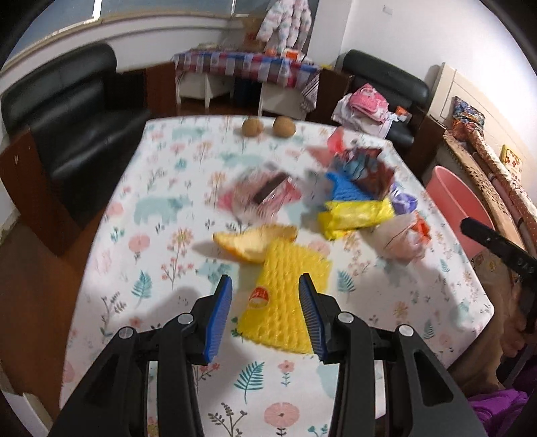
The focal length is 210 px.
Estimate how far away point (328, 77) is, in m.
1.005
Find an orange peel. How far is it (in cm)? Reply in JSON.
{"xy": [252, 240], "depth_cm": 17.4}
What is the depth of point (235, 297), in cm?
15.4
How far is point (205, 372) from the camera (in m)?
0.113
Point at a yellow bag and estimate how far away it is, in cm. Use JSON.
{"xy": [356, 214], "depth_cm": 19.7}
